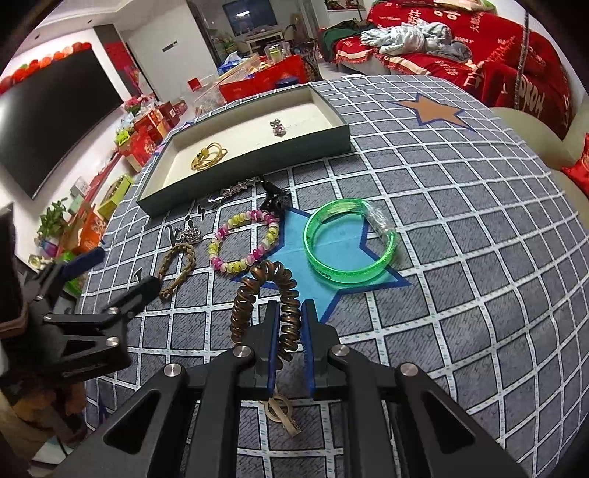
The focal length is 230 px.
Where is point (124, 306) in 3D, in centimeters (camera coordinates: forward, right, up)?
(12.1, -11.0, -3.7)

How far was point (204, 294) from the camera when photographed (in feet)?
0.620

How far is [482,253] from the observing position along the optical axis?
0.455ft

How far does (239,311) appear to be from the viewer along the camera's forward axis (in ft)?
0.375

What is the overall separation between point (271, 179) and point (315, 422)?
23.7 centimetres

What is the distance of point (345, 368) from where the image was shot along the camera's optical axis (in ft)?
0.223

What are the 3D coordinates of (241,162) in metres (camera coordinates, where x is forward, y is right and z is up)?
(0.240, -0.053, 0.101)

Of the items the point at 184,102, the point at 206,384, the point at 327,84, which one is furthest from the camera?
the point at 184,102

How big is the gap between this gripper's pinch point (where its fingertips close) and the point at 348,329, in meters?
0.046

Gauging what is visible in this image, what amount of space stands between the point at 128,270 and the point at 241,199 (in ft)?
0.569

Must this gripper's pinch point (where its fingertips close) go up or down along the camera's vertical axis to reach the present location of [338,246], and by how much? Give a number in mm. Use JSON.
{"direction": "up", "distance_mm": 41}

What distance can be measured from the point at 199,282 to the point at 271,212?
0.095 m

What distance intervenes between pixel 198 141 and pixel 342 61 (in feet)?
7.920

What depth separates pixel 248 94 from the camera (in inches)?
26.51

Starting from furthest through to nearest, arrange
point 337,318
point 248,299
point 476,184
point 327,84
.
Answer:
point 327,84 > point 476,184 > point 337,318 > point 248,299

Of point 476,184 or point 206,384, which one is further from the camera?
point 476,184

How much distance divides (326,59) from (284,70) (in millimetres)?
2160

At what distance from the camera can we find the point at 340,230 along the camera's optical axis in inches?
7.39

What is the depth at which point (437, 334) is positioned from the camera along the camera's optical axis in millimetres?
123

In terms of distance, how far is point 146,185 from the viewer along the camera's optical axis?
0.283 m

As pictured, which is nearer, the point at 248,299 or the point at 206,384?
the point at 206,384

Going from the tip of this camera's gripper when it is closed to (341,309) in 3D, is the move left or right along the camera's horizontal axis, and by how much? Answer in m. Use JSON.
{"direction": "right", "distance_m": 0.036}

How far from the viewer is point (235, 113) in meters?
0.360

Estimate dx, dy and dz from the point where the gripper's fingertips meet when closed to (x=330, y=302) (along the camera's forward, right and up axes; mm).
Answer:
(29, 29, 0)

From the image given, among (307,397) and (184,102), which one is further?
(184,102)

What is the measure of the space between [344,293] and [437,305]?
7.1 centimetres

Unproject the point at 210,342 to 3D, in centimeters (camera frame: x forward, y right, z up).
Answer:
(16.3, -6.2, -7.3)
